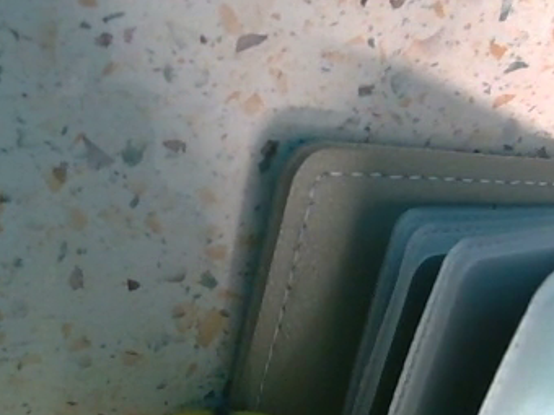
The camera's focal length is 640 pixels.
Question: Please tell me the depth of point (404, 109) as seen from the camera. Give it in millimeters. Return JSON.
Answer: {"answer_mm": 86}

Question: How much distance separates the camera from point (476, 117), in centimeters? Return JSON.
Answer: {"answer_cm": 9.2}

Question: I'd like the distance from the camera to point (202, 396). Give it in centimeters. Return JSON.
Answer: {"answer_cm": 8.9}

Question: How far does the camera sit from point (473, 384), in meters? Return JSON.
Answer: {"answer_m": 0.092}

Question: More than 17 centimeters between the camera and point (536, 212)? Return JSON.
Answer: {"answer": false}

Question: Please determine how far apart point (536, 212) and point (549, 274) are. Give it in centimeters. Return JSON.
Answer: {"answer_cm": 1.2}

